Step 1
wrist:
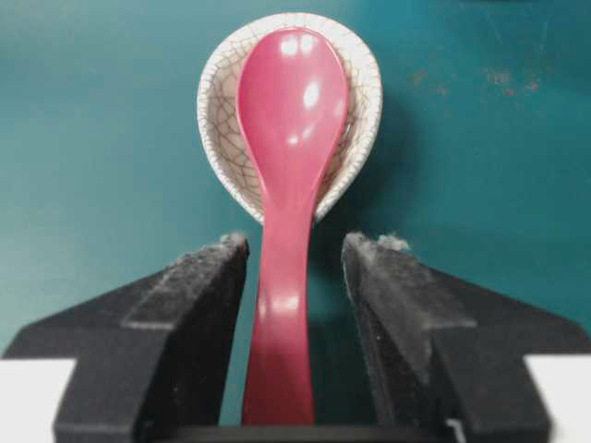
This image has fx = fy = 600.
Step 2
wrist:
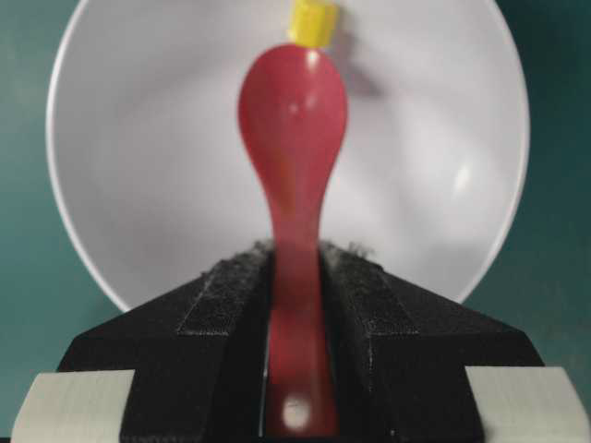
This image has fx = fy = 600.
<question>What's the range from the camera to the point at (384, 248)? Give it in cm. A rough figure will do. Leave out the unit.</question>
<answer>23</answer>
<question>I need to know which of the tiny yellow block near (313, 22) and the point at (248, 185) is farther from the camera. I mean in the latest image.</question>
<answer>point at (248, 185)</answer>
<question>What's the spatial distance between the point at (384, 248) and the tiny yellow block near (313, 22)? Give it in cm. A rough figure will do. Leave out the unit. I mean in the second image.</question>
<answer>9</answer>
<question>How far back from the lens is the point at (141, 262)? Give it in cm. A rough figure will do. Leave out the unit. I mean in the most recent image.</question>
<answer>22</answer>
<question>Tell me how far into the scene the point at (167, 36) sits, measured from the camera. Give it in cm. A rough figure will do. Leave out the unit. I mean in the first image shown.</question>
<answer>26</answer>
